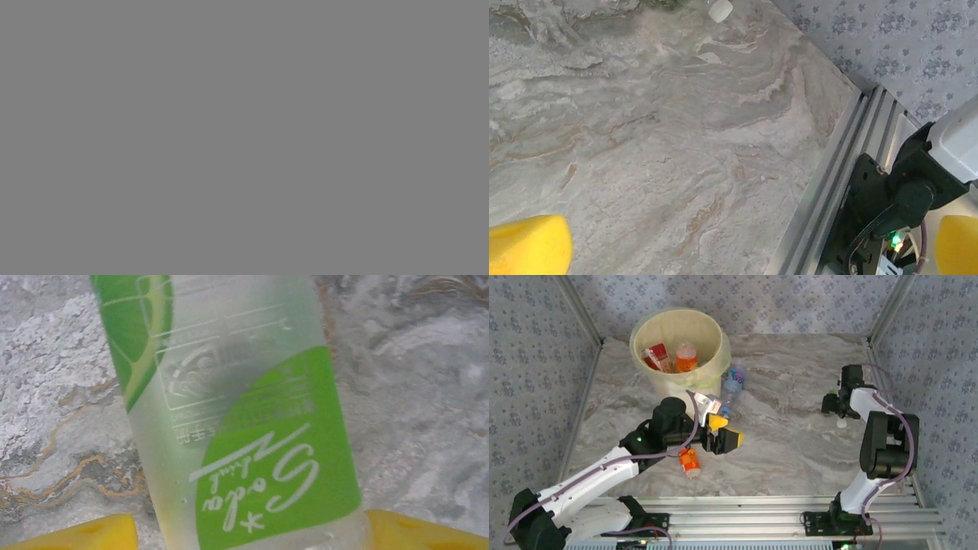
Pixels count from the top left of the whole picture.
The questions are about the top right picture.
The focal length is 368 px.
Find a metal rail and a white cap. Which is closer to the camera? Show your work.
Metal rail: at (818, 201), depth ≈ 45.4 cm
White cap: at (720, 10), depth ≈ 52.2 cm
Depths: 45.4 < 52.2
Closer: metal rail
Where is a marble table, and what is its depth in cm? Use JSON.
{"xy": [630, 134], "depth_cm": 35.9}
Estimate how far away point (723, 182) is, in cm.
39.0
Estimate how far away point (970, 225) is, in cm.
8.1
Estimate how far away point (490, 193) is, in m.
0.269
